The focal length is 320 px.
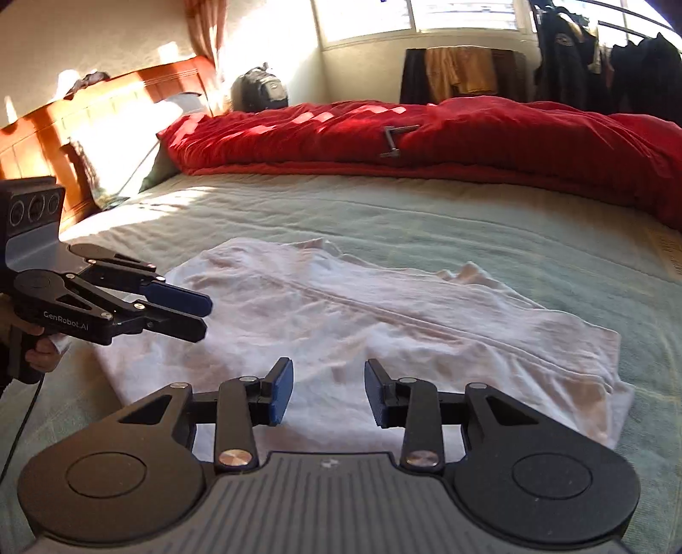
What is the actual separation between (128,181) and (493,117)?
48.59 inches

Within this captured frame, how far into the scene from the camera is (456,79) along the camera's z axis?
3.937ft

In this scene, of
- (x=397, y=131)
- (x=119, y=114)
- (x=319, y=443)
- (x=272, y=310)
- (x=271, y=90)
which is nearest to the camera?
(x=319, y=443)

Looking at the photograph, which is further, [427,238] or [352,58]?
[352,58]

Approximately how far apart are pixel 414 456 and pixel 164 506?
49mm

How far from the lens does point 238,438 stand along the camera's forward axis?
2.49 inches

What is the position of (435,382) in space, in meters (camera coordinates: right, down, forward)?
(0.064, 0.054, 0.181)

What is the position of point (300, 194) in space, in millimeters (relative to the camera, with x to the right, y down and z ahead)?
(-55, -182, 562)

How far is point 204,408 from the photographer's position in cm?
8.3

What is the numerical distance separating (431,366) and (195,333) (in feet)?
0.53

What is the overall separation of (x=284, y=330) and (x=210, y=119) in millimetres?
1280

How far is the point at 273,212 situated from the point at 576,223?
1.535 feet

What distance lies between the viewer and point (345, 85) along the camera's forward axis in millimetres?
2139

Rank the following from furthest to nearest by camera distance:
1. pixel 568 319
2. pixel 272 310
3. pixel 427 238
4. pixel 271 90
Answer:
pixel 271 90
pixel 427 238
pixel 272 310
pixel 568 319

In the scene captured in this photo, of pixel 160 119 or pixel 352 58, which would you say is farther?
pixel 352 58

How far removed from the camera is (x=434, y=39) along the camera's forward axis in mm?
1559

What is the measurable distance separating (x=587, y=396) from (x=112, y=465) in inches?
9.32

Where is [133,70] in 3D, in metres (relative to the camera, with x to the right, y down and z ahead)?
(-0.927, -1.051, 0.996)

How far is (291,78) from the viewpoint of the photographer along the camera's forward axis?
1.90m

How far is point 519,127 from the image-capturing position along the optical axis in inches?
16.26

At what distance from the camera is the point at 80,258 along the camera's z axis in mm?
205

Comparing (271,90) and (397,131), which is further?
(271,90)

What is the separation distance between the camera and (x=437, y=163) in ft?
1.76
